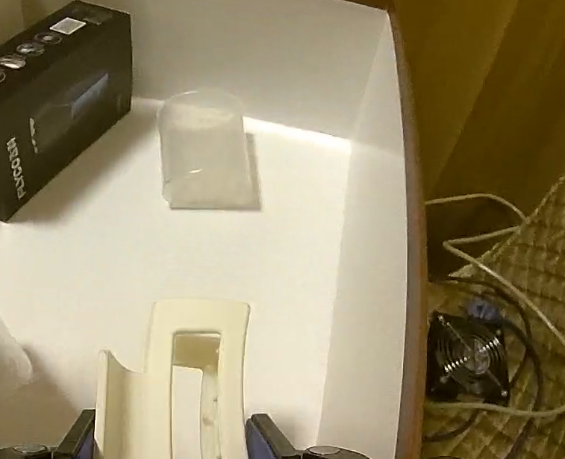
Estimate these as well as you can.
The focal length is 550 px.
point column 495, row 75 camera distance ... 64.8 centimetres
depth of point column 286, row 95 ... 36.8 centimetres
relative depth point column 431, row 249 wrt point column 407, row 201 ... 64.1 centimetres
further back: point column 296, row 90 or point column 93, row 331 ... Point column 296, row 90
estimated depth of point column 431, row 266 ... 81.1 centimetres
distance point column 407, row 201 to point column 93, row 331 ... 16.1 centimetres
